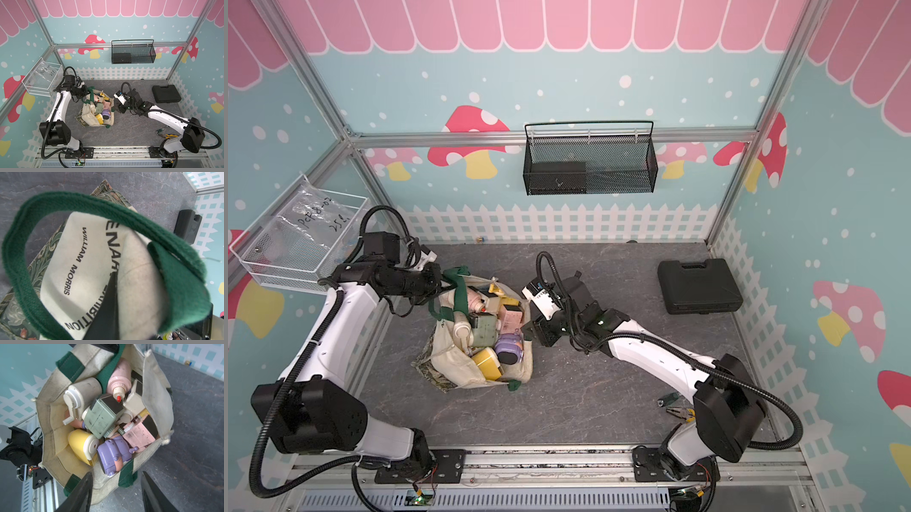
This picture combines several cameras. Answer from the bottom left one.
spatial distance the cream sharpener @ (85, 390) to the pencil sharpeners @ (106, 425) (centimetres) = 7.7
farther object (the yellow sharpener @ (81, 445) | the cream sharpener @ (85, 390)) = yellow sharpener
range to the pink sharpener @ (139, 435) (centimetres) = 19.5
the pencil sharpeners @ (106, 425) z-depth (centimetres) = 19.0
camera-to-green sharpener @ (100, 418) distance (centimetres) = 19.0
est. distance the pink sharpener @ (139, 435) to the green sharpener @ (100, 418) (centimetres) = 8.6
depth excess of the point at (26, 442) over the purple sharpener @ (113, 455) (centimetres) = 11.3
depth to the point at (121, 433) (centimetres) = 22.1
